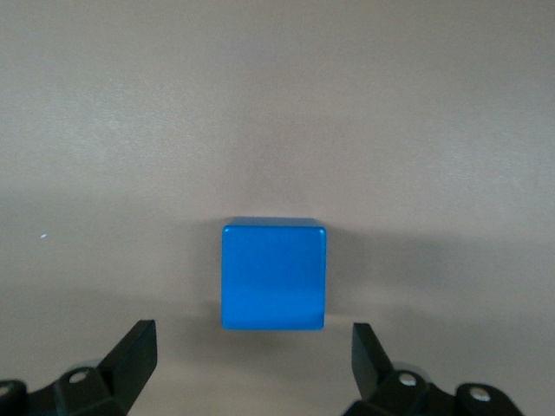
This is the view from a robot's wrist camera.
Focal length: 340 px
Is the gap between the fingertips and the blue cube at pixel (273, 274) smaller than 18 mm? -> no
